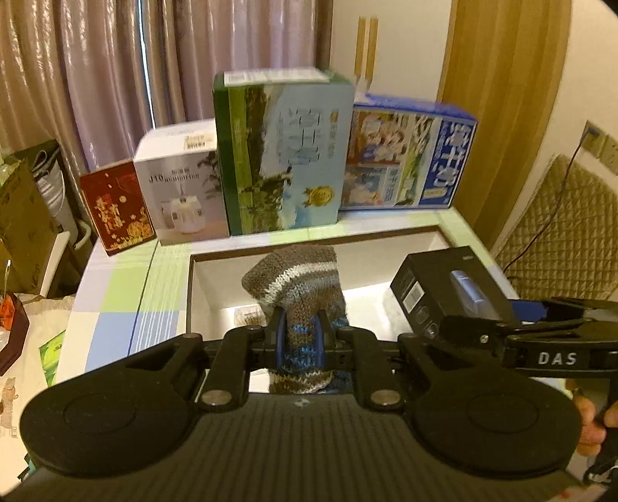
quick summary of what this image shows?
A black two-sided gripper holds a striped knitted item over an open white box on a table, with a dark box to the right and several colorful boxes lined up behind, in front of curtains.
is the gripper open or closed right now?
Looks closed on a knitted item
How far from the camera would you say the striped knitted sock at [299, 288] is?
Around 14.8 cm
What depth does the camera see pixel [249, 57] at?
Around 103.2 cm
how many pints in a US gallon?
There are 8 US pints in a US gallon.
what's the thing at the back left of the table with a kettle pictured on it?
It's a white and grey product box with a picture of a kettle on its front.
